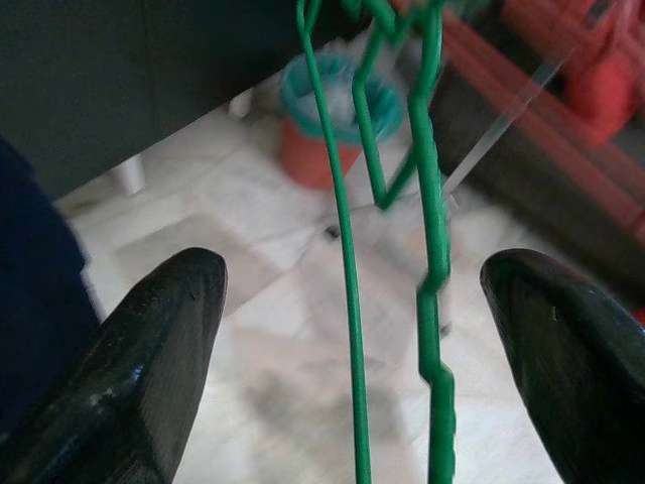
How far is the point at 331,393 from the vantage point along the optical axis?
2.801ft

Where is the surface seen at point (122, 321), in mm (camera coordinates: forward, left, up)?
(65, 33, -13)

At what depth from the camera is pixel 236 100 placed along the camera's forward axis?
1102 mm

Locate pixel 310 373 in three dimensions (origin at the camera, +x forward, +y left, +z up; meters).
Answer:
(0.863, 0.034, -0.276)

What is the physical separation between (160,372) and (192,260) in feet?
0.087

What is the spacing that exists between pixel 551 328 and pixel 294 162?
0.942m

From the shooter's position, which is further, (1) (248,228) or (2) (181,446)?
(1) (248,228)

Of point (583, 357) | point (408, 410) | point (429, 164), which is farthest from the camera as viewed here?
point (408, 410)

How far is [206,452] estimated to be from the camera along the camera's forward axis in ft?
2.401

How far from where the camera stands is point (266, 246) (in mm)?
988

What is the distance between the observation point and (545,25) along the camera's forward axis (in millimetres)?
836

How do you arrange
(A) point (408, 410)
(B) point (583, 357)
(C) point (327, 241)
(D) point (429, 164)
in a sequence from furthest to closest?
(C) point (327, 241), (A) point (408, 410), (D) point (429, 164), (B) point (583, 357)

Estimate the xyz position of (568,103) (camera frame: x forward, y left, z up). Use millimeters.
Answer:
(886, -523, 300)

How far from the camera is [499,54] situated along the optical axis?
3.094ft

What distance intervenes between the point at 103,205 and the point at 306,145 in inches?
18.48

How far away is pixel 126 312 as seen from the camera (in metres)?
0.067

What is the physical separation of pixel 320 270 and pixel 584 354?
939 mm

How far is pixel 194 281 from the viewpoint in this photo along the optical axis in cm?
7.8

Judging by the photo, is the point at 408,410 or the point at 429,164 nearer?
the point at 429,164

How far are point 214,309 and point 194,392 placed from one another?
1.7 centimetres

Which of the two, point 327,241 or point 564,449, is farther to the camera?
point 327,241

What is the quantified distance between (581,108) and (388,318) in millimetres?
626

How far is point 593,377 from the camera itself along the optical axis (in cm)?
6.3
